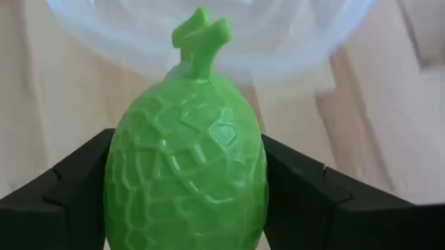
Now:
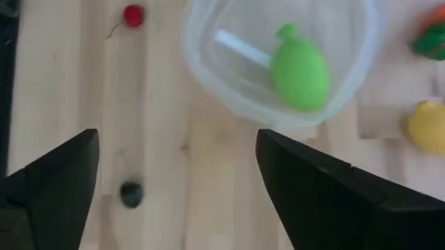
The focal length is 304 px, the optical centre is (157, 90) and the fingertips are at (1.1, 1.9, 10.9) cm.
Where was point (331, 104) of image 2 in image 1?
[341, 13]
